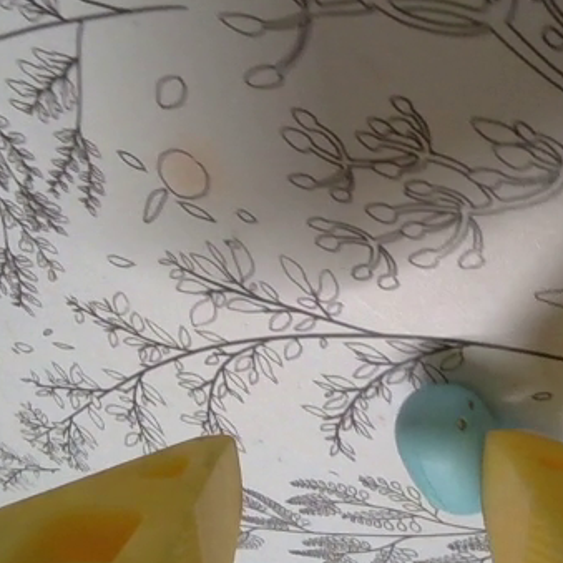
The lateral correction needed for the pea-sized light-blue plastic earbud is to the right.
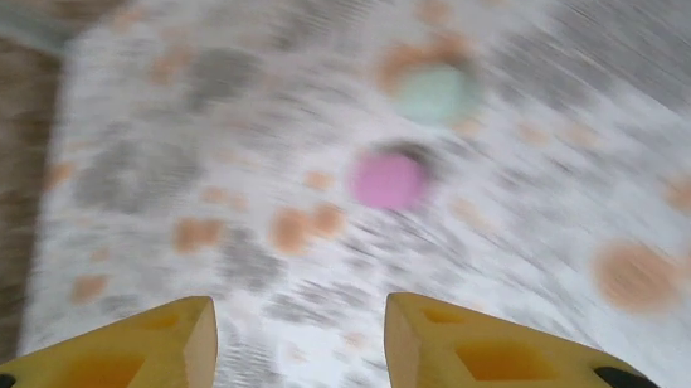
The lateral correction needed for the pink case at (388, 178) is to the right.
